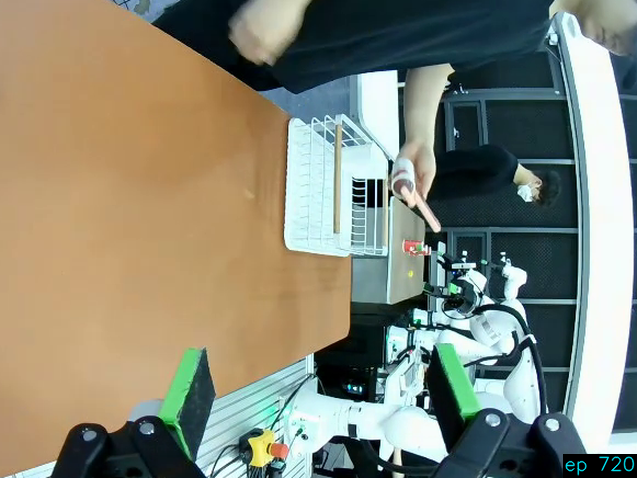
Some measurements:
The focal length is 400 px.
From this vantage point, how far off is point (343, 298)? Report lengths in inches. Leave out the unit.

47.8

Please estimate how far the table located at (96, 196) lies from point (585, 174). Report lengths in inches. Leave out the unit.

158.7

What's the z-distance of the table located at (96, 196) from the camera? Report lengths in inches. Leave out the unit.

16.4

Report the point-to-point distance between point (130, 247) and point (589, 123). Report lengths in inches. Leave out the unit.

161.8

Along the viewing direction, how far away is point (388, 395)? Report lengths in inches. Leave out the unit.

79.0

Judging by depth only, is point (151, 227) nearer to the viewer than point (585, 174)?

yep

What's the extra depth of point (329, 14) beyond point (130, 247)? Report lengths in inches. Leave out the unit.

5.3

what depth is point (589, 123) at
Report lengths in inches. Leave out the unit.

124.2

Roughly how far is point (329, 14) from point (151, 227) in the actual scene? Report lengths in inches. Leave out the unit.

17.8

